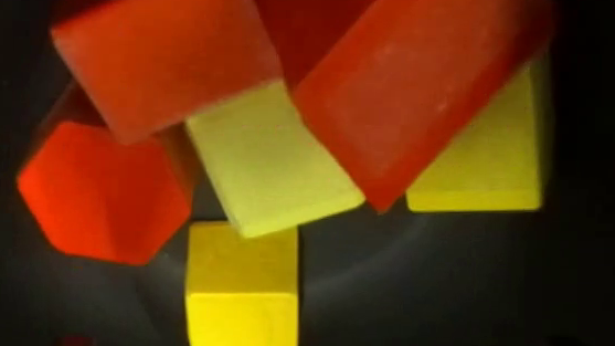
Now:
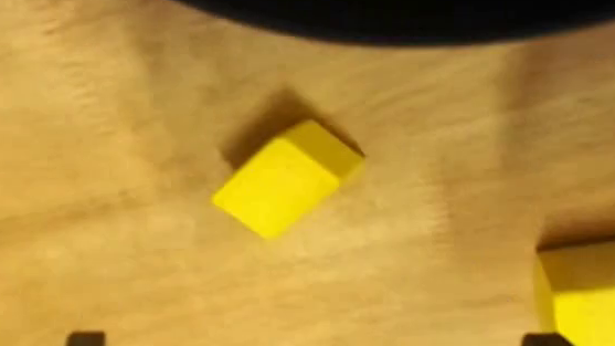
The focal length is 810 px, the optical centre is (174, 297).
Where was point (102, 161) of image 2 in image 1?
out of view
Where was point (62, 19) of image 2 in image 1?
out of view
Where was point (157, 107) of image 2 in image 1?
out of view
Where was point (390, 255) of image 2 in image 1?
out of view
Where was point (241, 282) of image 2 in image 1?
out of view
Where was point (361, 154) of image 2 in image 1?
out of view
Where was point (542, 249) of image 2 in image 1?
out of view
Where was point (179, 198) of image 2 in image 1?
out of view
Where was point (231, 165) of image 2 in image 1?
out of view
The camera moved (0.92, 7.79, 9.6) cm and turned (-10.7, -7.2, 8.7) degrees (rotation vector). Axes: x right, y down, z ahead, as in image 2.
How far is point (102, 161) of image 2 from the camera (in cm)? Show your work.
Same point in image 1: out of view, so can't triangulate
Depth ≈ 23.1 cm
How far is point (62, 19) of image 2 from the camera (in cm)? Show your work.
Same point in image 1: out of view, so can't triangulate
Depth ≈ 19.9 cm
